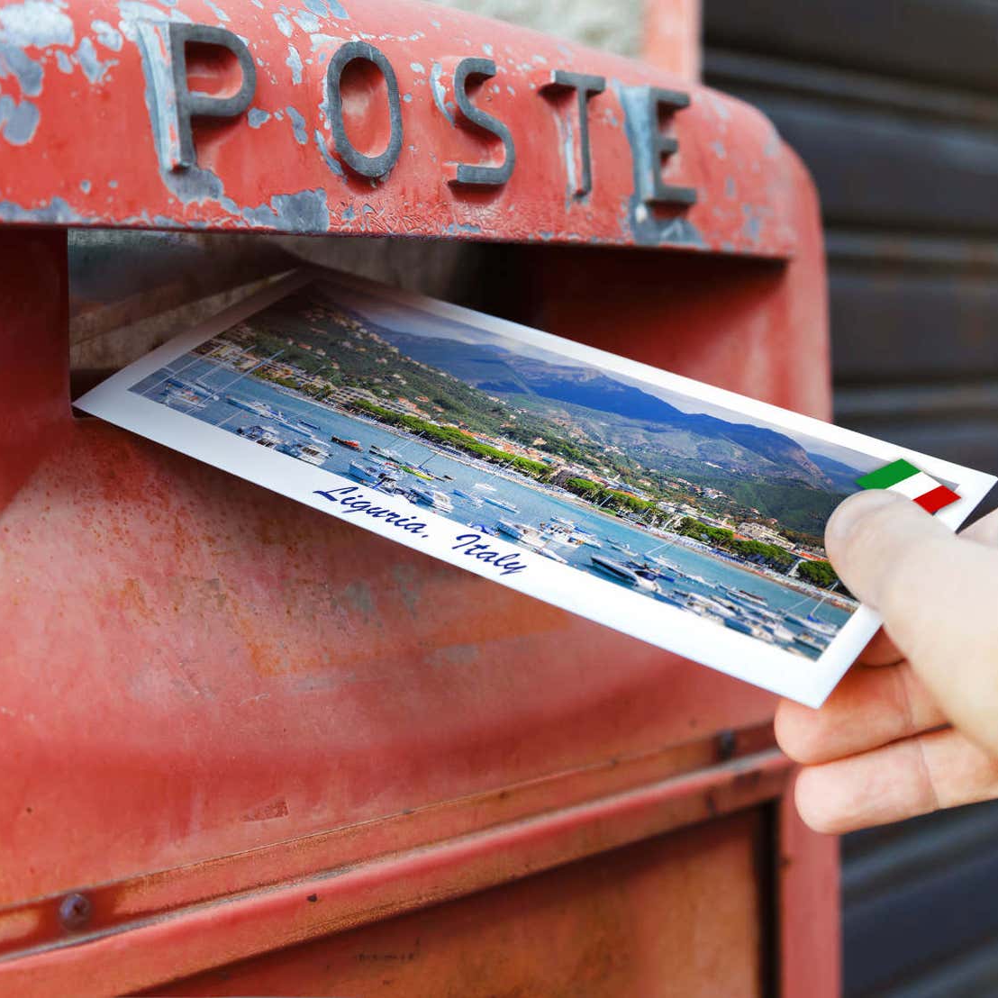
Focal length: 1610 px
From this vantage point, how far off is the postcard at (541, 464), in inches? Answer: 13.3
